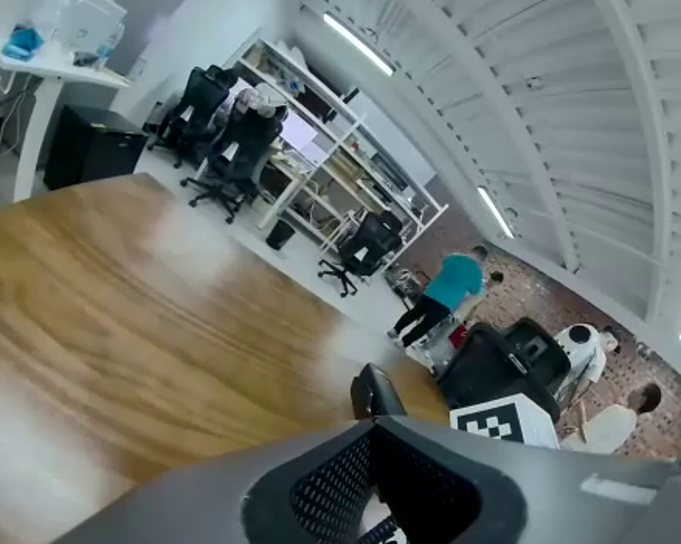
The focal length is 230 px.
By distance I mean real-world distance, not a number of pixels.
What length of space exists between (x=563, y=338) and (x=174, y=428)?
210.1 centimetres

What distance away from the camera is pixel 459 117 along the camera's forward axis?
258.6cm

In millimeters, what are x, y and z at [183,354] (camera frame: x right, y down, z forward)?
(-167, 84, 218)

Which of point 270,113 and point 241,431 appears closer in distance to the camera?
point 241,431

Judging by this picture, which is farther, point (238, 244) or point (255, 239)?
point (255, 239)

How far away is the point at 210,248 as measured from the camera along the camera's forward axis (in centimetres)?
40.3

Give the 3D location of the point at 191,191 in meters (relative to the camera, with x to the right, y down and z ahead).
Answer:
(-1.386, -0.756, 1.978)

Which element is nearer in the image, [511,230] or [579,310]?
[579,310]

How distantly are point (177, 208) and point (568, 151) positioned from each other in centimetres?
278.7

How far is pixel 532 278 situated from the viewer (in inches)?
115.49

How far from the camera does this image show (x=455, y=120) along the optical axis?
2738 millimetres

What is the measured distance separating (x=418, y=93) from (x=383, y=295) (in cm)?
320.6

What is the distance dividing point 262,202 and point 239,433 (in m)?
2.982

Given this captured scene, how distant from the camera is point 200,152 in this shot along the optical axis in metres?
2.392

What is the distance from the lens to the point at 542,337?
61.1 centimetres

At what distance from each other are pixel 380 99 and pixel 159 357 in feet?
13.334

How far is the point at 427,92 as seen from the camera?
8.862 ft

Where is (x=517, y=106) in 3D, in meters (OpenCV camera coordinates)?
(1.632, -1.646, 1.626)

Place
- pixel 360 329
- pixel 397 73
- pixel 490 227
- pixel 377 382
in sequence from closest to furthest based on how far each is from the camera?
pixel 377 382 < pixel 360 329 < pixel 397 73 < pixel 490 227

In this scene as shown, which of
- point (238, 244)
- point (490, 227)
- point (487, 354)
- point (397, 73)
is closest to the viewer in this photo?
point (238, 244)

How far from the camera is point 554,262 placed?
2.714 meters

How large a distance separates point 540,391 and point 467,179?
3.924m

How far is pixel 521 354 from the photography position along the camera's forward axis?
63.2 centimetres
